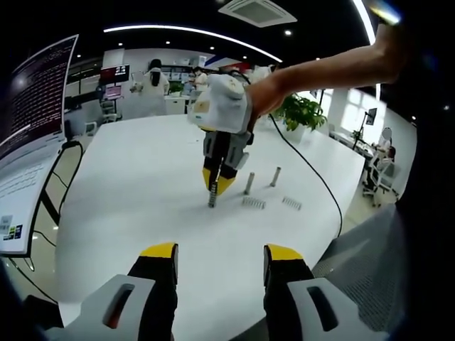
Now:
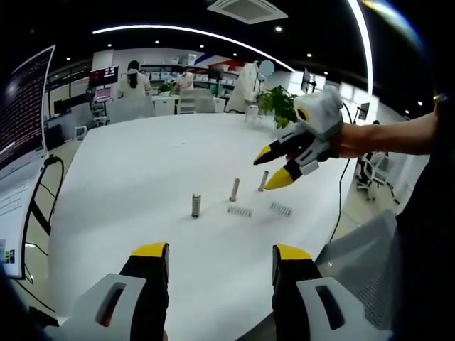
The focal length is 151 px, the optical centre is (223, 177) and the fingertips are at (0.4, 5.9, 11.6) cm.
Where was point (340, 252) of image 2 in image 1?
[345, 247]
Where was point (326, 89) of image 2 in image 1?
[334, 94]
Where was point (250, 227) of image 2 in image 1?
[262, 220]
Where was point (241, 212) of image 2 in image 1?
[255, 204]
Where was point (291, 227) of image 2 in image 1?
[300, 220]
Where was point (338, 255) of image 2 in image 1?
[343, 249]
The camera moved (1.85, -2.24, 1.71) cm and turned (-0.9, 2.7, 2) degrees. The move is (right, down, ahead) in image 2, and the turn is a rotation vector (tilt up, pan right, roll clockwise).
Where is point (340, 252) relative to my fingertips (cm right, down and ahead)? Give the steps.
In image 1: (345, 247)
Lens distortion: too large to triangulate
Depth by eye ≈ 20.4 cm
Right of the camera ≈ 23.2 cm
Down from the camera ≈ 15.0 cm
From the fingertips = (right, down, depth) - fingertips = (23.2, 15.0, 20.4) - (0.4, 5.9, 11.6) = (22.8, 9.1, 8.8) cm
Is that point where the fingertips would close? no
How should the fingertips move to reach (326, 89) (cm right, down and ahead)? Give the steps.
In image 1: (334, 94)
Lens distortion: too large to triangulate
Depth by eye ≈ 15.8 cm
Right of the camera ≈ 15.5 cm
Down from the camera ≈ -13.3 cm
From the fingertips = (right, down, depth) - fingertips = (15.5, -13.3, 15.8) - (0.4, 5.9, 11.6) = (15.1, -19.2, 4.2) cm
Is that point where the fingertips would close? no
